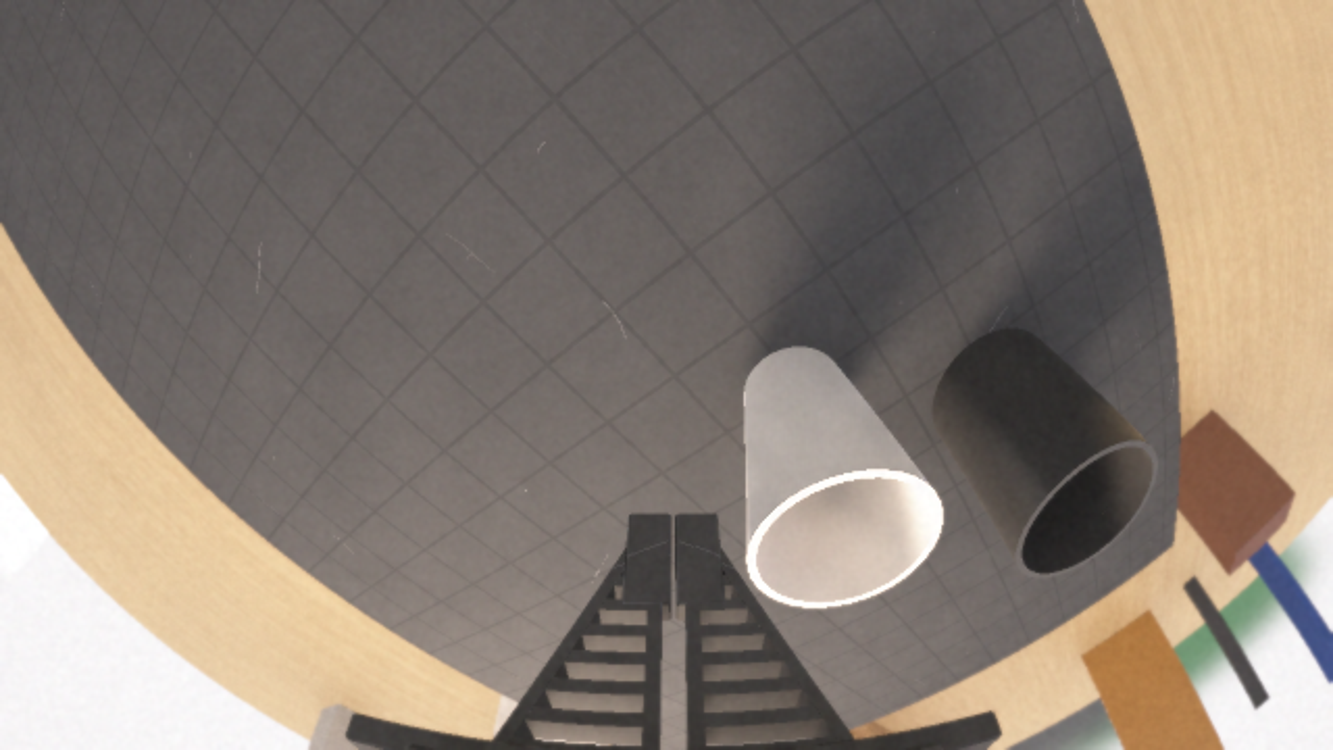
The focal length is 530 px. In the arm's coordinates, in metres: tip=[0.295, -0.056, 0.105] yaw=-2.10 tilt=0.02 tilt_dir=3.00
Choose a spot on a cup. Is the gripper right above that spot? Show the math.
Cup: at (838, 521)
Where the gripper would land: (670, 329)
Error right in the picture ~ 0.069 m
Error up in the picture ~ -0.058 m
Picture right, in the arm's axes = (cos(yaw), sin(yaw)) = (cos(-2.10), sin(-2.10)) = (-0.505, -0.863)
Picture up, in the arm's axes = (-sin(yaw), cos(yaw)) = (0.863, -0.505)
Move = error right * picture right + error up * picture up = 0.069 * (-0.505, -0.863) + (-0.058) * (0.863, -0.505) = (-0.085, -0.030) m
New position = tip + move = (0.295, -0.056) + (-0.085, -0.030) = (0.210, -0.086) m
Distance to move = sqrt((-0.085)**2 + (-0.030)**2) = 0.090 m
Lined up (within 0.02 m)? 0.090 >= 0.02, so no
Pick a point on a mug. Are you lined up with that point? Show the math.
Mug: at (1036, 446)
Where the gripper would land: (670, 329)
Error right in the picture ~ 0.143 m
Error up in the picture ~ -0.013 m
Picture right, in the arm's axes = (cos(yaw), sin(yaw)) = (cos(-2.10), sin(-2.10)) = (-0.505, -0.863)
Picture up, in the arm's axes = (-sin(yaw), cos(yaw)) = (0.863, -0.505)
Move = error right * picture right + error up * picture up = 0.143 * (-0.505, -0.863) + (-0.013) * (0.863, -0.505) = (-0.083, -0.117) m
New position = tip + move = (0.295, -0.056) + (-0.083, -0.117) = (0.212, -0.173) m
Distance to move = sqrt((-0.083)**2 + (-0.117)**2) = 0.143 m
Lined up (within 0.02 m)? 0.143 >= 0.02, so no
